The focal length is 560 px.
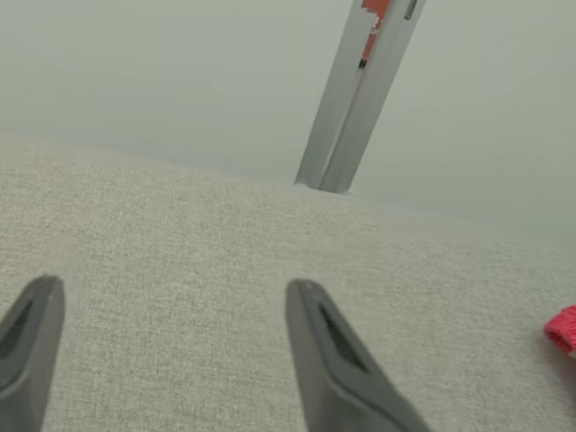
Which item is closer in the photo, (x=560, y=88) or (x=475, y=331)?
(x=475, y=331)

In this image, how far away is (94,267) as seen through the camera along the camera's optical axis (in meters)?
0.280

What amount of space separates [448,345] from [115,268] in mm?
177

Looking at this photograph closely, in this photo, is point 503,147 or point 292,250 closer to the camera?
point 292,250

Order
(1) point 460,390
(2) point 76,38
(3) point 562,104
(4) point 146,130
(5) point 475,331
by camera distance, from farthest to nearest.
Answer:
1. (3) point 562,104
2. (4) point 146,130
3. (2) point 76,38
4. (5) point 475,331
5. (1) point 460,390

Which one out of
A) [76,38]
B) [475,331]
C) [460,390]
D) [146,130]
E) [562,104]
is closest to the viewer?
[460,390]

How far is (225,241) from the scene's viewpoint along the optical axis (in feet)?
1.112

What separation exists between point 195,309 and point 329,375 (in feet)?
0.655

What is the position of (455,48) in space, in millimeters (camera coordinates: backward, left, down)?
(-736, -190, -194)

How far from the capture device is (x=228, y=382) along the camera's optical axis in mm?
240

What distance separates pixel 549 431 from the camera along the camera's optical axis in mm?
273

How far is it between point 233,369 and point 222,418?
0.029 meters

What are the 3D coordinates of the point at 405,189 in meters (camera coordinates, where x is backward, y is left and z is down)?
(-0.818, -0.153, -0.034)

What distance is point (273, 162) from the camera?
770mm

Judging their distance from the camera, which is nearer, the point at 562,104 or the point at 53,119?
the point at 53,119

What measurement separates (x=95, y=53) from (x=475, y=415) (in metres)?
0.586

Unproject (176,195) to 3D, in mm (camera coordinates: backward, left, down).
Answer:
(-382, 75, -15)

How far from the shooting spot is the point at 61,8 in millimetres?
638

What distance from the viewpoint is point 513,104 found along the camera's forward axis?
78.1cm

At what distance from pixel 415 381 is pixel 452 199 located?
59.1cm

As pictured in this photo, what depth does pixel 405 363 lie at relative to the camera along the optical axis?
284 millimetres

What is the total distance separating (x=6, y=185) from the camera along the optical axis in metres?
0.332

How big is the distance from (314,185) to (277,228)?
42.8cm
